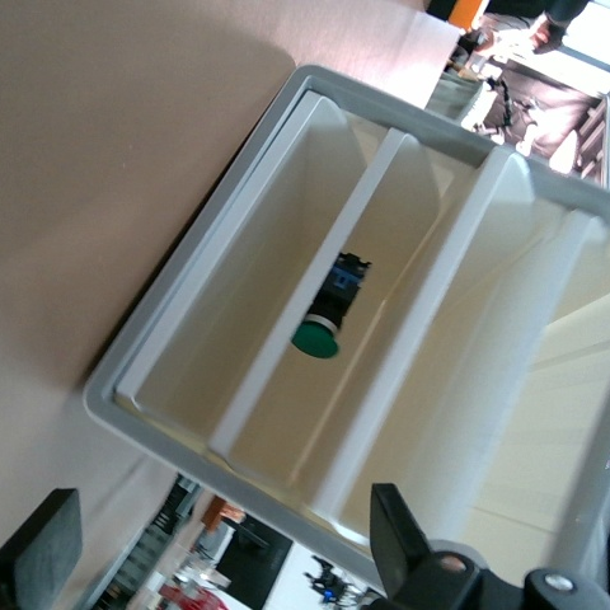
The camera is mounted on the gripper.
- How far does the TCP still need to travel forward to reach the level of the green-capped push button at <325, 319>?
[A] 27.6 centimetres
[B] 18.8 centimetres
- B
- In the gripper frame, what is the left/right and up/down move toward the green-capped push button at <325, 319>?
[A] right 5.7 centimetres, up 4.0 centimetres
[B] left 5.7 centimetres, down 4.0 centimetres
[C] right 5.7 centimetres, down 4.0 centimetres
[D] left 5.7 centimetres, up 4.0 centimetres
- A
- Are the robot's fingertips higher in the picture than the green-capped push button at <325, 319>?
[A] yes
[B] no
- B
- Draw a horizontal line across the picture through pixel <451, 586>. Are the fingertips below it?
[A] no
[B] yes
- A
